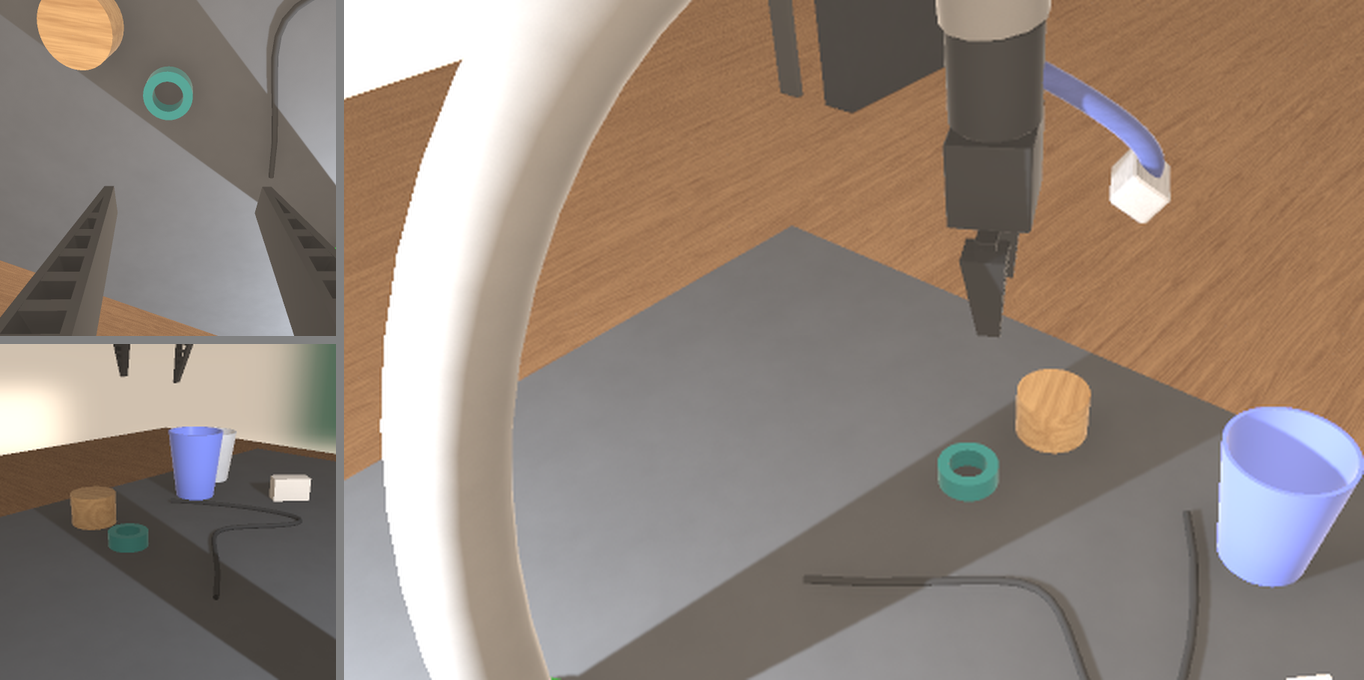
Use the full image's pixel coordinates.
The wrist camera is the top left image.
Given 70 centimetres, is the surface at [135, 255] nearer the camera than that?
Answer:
yes
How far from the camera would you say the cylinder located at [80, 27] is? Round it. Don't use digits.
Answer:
twenty-three centimetres
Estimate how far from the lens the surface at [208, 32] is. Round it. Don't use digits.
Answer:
twenty-six centimetres
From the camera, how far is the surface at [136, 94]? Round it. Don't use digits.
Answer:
thirty centimetres
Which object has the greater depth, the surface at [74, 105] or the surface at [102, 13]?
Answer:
the surface at [74, 105]
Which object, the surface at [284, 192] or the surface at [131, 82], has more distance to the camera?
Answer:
the surface at [284, 192]
